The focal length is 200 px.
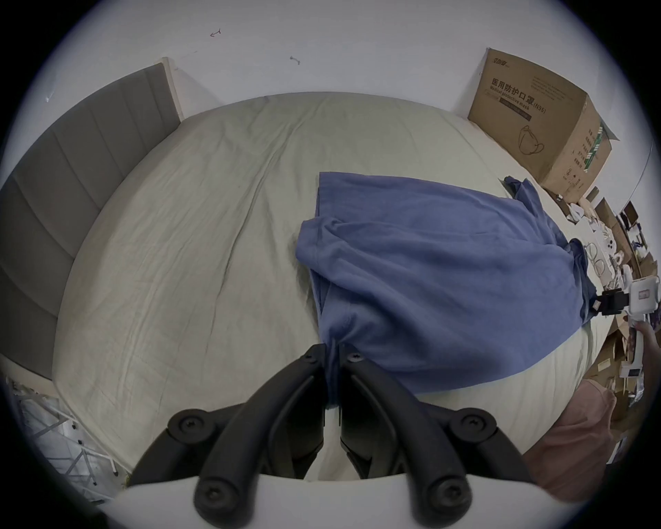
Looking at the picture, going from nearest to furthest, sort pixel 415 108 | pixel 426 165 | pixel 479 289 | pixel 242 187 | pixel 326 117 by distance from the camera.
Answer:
1. pixel 479 289
2. pixel 242 187
3. pixel 426 165
4. pixel 326 117
5. pixel 415 108

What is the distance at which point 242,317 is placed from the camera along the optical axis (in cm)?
16.9

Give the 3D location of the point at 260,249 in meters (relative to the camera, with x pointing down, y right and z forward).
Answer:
(-0.017, -0.078, 0.207)

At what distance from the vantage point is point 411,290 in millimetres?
176

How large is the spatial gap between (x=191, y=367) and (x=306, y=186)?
262 mm

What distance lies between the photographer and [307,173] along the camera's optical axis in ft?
0.913

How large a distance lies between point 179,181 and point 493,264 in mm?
536

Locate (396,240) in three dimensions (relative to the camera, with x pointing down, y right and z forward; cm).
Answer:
(-2.8, 7.1, 20.5)

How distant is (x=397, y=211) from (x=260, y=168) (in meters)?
0.229

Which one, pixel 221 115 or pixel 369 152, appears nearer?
pixel 369 152

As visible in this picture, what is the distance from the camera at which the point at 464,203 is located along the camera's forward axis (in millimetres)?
260

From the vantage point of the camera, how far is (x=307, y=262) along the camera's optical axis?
187mm

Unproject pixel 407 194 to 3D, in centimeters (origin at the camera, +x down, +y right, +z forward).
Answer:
(-10.3, 11.1, 25.9)

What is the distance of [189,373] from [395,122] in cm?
66.6

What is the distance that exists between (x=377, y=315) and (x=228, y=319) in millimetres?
137

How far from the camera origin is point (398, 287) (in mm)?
176

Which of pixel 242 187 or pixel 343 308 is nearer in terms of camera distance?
pixel 343 308

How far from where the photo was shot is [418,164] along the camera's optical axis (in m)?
0.313

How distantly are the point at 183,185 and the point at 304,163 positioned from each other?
0.232m

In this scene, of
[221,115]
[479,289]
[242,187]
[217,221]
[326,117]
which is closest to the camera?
[479,289]

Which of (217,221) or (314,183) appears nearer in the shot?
(217,221)

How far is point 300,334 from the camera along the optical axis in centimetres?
16.4

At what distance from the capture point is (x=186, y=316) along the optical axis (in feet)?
0.542
